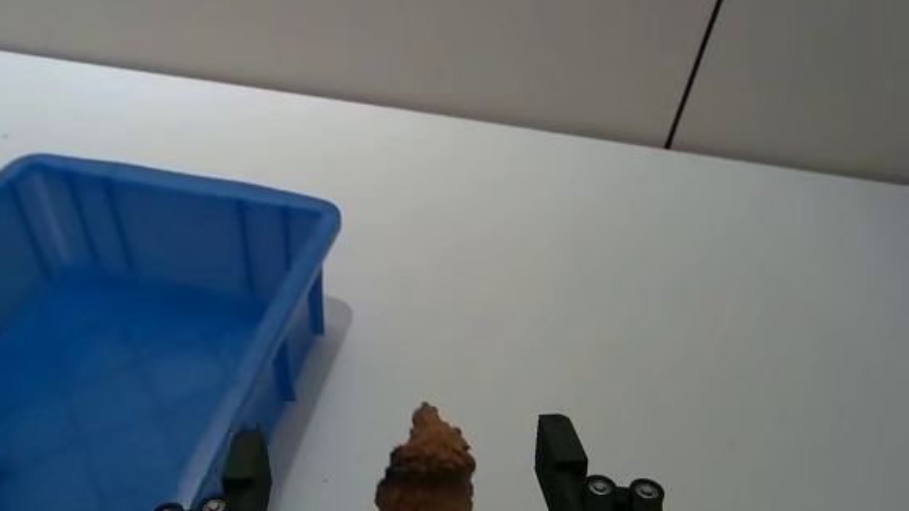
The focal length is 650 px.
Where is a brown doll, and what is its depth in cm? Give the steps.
Location: (423, 505)
Endpoints: (378, 487), (472, 494)
Size in pixels = √((472 - 378)² + (494 - 487)²) = 94 px
Real size ≈ 3.3 cm
Distance = focal length × real size / size in pixels = 650 × 3.3 / 94 = 22.8 cm
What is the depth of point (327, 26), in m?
0.517
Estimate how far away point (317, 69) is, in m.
0.545
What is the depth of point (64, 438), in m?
0.287
